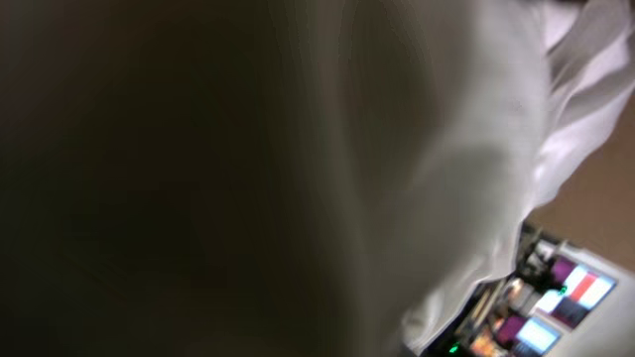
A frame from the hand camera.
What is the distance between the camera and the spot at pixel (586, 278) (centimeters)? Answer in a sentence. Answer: The spot at pixel (586, 278) is at a depth of 112.6 centimetres.
